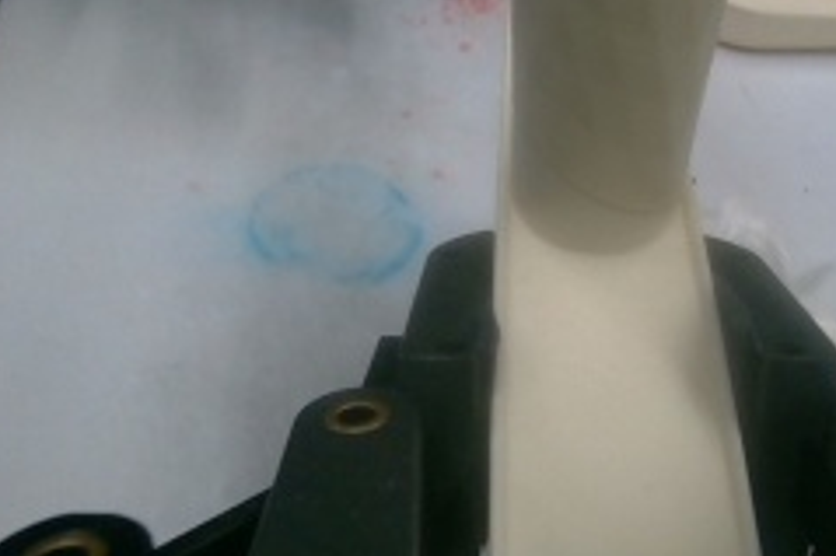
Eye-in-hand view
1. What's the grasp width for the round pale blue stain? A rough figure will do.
Something like 47 mm.
